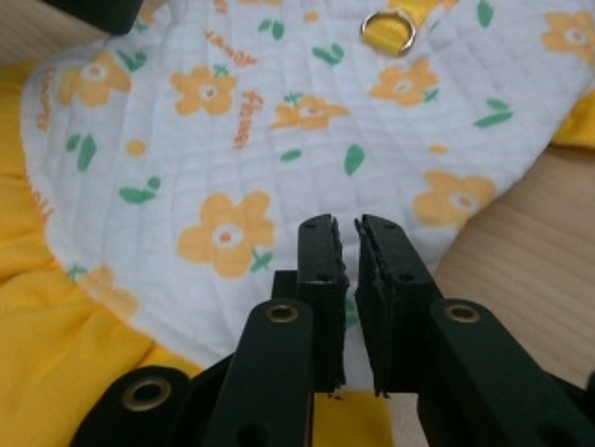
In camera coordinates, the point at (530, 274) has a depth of 5.0 inches.
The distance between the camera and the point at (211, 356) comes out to 3.8 inches.
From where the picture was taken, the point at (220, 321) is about 3.8 inches away.
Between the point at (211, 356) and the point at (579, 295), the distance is 4.4 inches.
